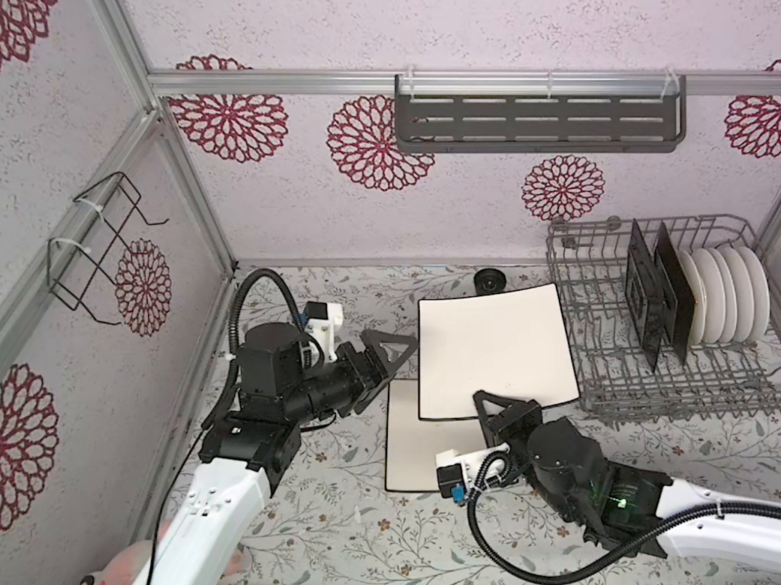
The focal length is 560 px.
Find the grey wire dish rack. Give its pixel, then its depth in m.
(682, 319), 0.981 m
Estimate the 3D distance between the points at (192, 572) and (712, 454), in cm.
80.7
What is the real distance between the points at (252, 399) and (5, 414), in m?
0.348
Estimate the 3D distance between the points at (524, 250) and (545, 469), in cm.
78.6
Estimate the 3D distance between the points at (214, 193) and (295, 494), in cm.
63.4
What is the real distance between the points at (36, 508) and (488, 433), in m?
0.598
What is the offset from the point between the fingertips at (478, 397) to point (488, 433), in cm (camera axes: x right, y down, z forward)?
1.1, 3.0, -8.8
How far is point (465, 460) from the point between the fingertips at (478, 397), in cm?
11.5
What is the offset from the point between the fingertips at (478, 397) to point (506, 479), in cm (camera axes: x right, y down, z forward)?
3.1, 7.9, -10.7
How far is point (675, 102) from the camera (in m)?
0.948
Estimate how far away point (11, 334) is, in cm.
64.5
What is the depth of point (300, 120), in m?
1.017
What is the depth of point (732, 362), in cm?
106.3
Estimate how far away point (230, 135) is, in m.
1.039
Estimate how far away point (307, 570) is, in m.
0.830
